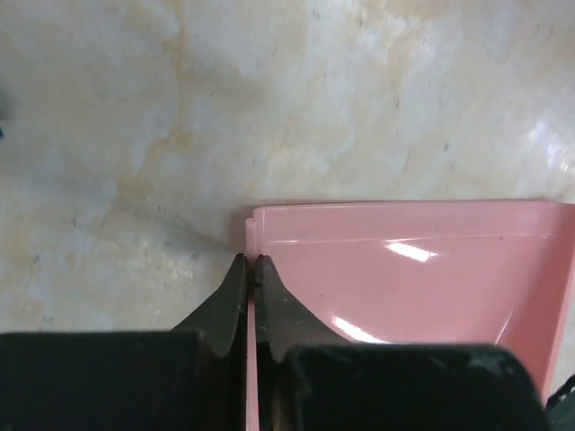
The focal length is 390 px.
In the left-right direction, how far is the pink plastic dustpan at (408,271) from the fingers?
right 3 inches
